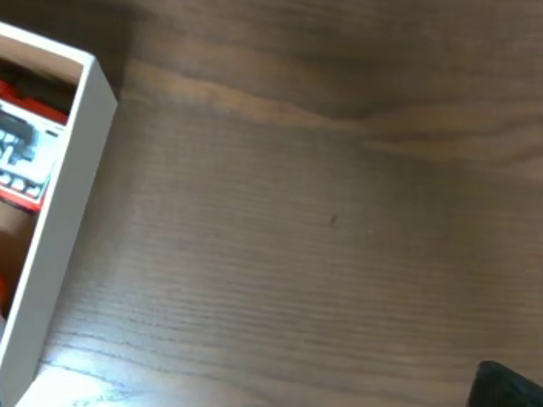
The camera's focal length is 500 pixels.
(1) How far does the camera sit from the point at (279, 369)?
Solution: In this image, the depth of the point at (279, 369) is roughly 0.327 m.
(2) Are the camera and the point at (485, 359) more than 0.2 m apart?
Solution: yes
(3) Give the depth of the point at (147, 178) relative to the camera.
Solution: As far as I can tell, the point at (147, 178) is 0.310 m from the camera.
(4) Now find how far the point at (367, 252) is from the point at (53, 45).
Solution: The Euclidean distance from the point at (53, 45) to the point at (367, 252) measures 0.229 m.
